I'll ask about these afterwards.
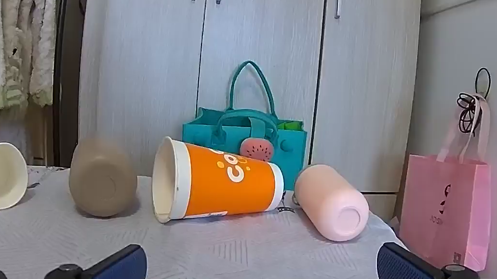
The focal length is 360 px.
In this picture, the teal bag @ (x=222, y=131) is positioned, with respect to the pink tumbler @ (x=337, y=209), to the left.
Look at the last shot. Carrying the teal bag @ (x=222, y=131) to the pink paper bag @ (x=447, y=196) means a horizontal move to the right in the frame.
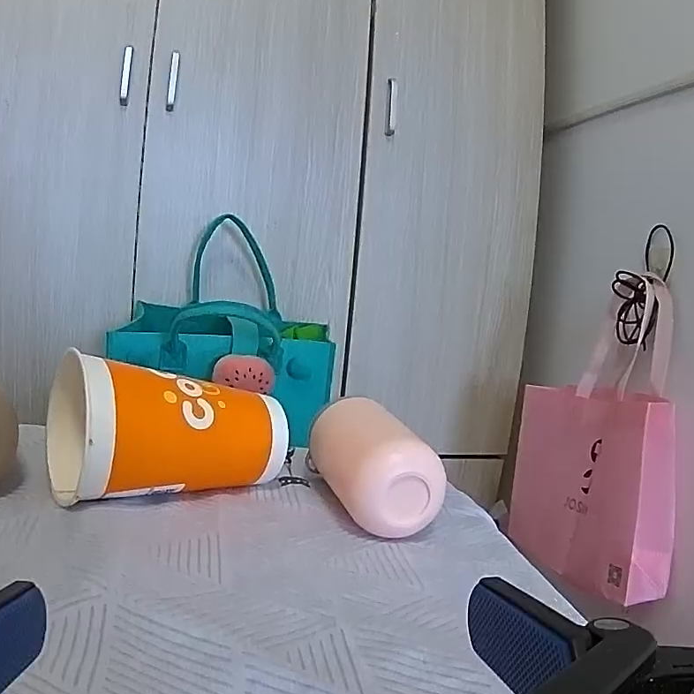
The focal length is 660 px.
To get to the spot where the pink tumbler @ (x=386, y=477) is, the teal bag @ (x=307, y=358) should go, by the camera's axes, 3 mm right, 122 mm down and 491 mm back.
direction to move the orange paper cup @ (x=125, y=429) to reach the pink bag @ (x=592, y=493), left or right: right
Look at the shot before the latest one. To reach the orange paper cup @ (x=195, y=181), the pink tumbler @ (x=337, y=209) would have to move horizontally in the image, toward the left.
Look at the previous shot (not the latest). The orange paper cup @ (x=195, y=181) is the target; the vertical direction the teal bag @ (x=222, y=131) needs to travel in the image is down.
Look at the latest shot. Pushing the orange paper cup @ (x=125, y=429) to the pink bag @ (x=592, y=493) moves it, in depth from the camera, farther
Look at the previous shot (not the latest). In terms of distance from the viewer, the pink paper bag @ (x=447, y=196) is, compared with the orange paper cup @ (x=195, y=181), farther.
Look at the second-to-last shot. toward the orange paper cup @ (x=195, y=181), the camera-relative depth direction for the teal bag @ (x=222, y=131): closer
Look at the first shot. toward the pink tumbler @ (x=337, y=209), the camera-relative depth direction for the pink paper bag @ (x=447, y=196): closer
